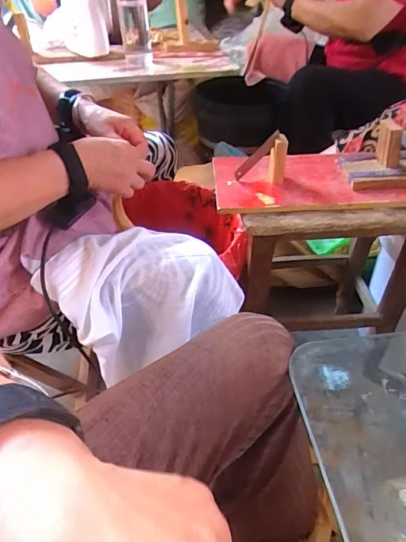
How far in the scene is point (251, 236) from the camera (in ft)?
2.117

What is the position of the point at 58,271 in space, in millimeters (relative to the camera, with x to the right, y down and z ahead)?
(-177, 1, 508)

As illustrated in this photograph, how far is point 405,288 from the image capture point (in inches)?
29.46

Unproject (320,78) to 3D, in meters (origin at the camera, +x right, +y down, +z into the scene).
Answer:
(0.342, -0.559, 1.201)

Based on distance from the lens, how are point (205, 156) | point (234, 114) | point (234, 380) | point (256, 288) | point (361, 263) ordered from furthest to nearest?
point (205, 156) → point (234, 114) → point (361, 263) → point (256, 288) → point (234, 380)

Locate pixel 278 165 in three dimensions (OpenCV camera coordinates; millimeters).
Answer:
(124, -175, 686)

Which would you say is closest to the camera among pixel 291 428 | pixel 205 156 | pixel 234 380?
pixel 234 380

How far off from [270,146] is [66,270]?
0.385 m

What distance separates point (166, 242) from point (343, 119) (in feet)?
3.376

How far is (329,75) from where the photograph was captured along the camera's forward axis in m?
1.221

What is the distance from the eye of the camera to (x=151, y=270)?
20.76 inches

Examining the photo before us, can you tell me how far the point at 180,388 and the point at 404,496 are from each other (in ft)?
1.553

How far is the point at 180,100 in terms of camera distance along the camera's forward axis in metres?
1.387

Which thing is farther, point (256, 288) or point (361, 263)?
point (361, 263)

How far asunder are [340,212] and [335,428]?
15.57 inches

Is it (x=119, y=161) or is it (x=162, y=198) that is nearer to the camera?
(x=119, y=161)

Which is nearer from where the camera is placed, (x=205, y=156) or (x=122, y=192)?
(x=122, y=192)

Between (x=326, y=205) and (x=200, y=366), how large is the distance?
15.31 inches

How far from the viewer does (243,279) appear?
731mm

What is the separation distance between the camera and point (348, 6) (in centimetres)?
112.6

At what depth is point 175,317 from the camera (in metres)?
0.544

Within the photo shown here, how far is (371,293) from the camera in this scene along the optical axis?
981mm

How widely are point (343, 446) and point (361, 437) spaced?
0.018 m
